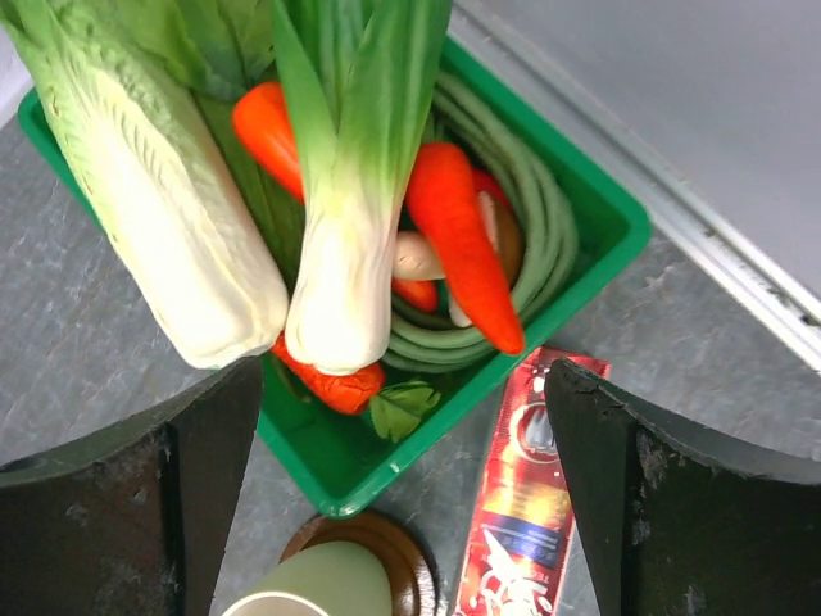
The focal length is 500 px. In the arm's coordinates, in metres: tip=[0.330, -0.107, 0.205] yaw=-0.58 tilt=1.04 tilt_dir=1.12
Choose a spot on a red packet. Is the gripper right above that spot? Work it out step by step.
Red packet: pixel (522, 522)
Going straight down, the gripper lands at: (459, 374)
Error right in the image ≈ 0.035 m
Error up in the image ≈ -0.084 m
Image right, in the arm's axes = (cos(yaw), sin(yaw)) = (cos(-0.58), sin(-0.58)) = (0.836, -0.548)
Image up, in the arm's axes = (-sin(yaw), cos(yaw)) = (0.548, 0.836)
Move = error right × image right + error up × image up = 0.035 × (0.836, -0.548) + (-0.084) × (0.548, 0.836) = (-0.017, -0.089) m
Target = tip + move = (0.330, -0.107) + (-0.017, -0.089) = (0.313, -0.196) m
Distance to move = √((-0.017)² + (-0.089)²) = 0.091 m
Lined up (within 0.02 m)? 0.091 ≥ 0.02, so no
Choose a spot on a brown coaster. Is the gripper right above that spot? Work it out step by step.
Brown coaster: pixel (368, 529)
Going straight down, the gripper lands at: (459, 374)
Error right in the image ≈ -0.065 m
Error up in the image ≈ -0.100 m
Image right, in the arm's axes = (cos(yaw), sin(yaw)) = (cos(-0.58), sin(-0.58)) = (0.836, -0.548)
Image up, in the arm's axes = (-sin(yaw), cos(yaw)) = (0.548, 0.836)
Move = error right × image right + error up × image up = -0.065 × (0.836, -0.548) + (-0.100) × (0.548, 0.836) = (-0.109, -0.048) m
Target = tip + move = (0.330, -0.107) + (-0.109, -0.048) = (0.221, -0.155) m
Distance to move = √((-0.109)² + (-0.048)²) = 0.119 m
Lined up (within 0.02 m)? 0.119 ≥ 0.02, so no
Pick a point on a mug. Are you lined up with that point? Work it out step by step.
Mug: pixel (335, 578)
Going straight down, the gripper lands at: (459, 374)
Error right in the image ≈ -0.064 m
Error up in the image ≈ -0.107 m
Image right, in the arm's axes = (cos(yaw), sin(yaw)) = (cos(-0.58), sin(-0.58)) = (0.836, -0.548)
Image up, in the arm's axes = (-sin(yaw), cos(yaw)) = (0.548, 0.836)
Move = error right × image right + error up × image up = -0.064 × (0.836, -0.548) + (-0.107) × (0.548, 0.836) = (-0.112, -0.054) m
Target = tip + move = (0.330, -0.107) + (-0.112, -0.054) = (0.218, -0.161) m
Distance to move = √((-0.112)² + (-0.054)²) = 0.124 m
Lined up (within 0.02 m)? 0.124 ≥ 0.02, so no
